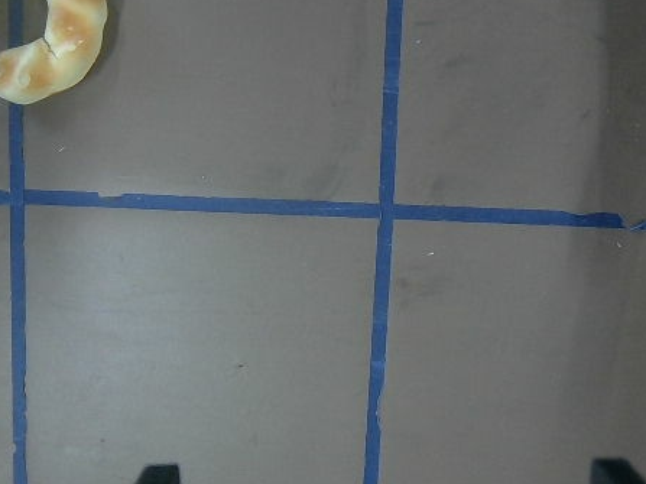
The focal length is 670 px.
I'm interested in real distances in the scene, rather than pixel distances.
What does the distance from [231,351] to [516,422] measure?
0.653 feet

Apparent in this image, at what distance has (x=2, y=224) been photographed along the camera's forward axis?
17.80 inches

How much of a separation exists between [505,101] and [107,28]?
26.0cm

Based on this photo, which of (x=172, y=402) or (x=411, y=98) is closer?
(x=411, y=98)

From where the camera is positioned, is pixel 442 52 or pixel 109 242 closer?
pixel 442 52

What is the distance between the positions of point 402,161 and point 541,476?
0.236 metres

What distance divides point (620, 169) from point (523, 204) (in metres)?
0.066

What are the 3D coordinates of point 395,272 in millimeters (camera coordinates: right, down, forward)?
(48, 20, 443)

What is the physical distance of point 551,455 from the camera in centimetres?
45.5

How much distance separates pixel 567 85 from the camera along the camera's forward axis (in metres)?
0.420

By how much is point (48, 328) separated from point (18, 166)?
0.111 m

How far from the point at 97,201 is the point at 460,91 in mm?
248

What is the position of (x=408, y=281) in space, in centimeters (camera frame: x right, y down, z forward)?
(5.7, 2.6, 44.3)

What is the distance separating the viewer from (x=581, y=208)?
16.96 inches

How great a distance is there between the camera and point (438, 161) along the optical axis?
431mm

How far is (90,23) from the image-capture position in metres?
0.413

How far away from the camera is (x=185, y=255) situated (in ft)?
1.471

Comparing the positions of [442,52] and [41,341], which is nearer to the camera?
[442,52]

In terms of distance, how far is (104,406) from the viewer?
466 millimetres

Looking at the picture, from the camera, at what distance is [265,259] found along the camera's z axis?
0.446m

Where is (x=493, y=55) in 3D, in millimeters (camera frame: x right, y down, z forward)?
(108, -118, 420)
